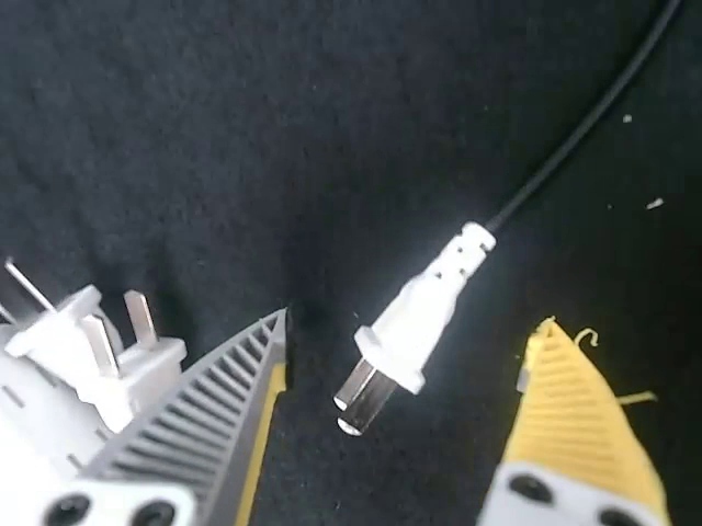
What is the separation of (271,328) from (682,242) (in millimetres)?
94

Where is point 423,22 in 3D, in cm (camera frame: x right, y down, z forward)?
(1.8, -5.0, 10.7)

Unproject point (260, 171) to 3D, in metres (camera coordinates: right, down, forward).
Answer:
(-0.018, -0.020, 0.117)

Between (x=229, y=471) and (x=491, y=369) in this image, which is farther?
(x=491, y=369)

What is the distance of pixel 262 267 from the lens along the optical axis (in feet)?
0.397

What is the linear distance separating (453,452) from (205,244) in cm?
8.0

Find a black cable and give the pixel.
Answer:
[581,125]

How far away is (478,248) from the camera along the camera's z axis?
114 millimetres

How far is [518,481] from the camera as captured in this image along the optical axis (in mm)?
75

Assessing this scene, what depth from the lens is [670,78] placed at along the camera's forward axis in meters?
0.104

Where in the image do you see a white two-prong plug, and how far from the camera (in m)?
[411, 322], 0.113 m

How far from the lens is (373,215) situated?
4.56 inches

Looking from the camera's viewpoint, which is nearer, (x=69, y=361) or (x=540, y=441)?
(x=540, y=441)

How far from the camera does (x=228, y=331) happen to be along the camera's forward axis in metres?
0.125

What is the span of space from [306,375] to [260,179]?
0.050m

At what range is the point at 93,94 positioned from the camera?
0.117 meters

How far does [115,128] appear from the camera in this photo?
4.65 inches

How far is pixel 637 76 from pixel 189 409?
0.112 m
